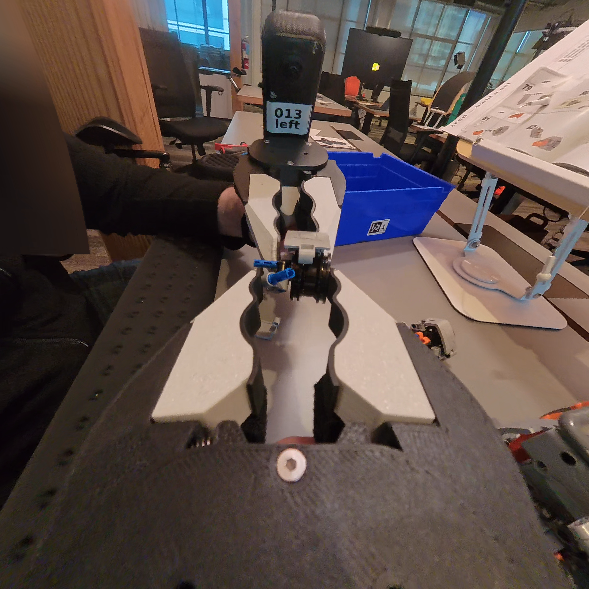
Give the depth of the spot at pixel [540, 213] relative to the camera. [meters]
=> Estimated at 2.245 meters.
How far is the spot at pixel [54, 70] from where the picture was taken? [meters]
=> About 0.466 meters.
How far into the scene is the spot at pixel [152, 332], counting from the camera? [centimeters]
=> Close to 24.6 centimeters.
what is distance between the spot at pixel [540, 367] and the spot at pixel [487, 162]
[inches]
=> I get 11.2 inches.
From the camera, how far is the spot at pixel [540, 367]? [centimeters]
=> It's roughly 29.5 centimeters from the lens.
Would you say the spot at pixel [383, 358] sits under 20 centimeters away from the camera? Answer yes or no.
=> Yes
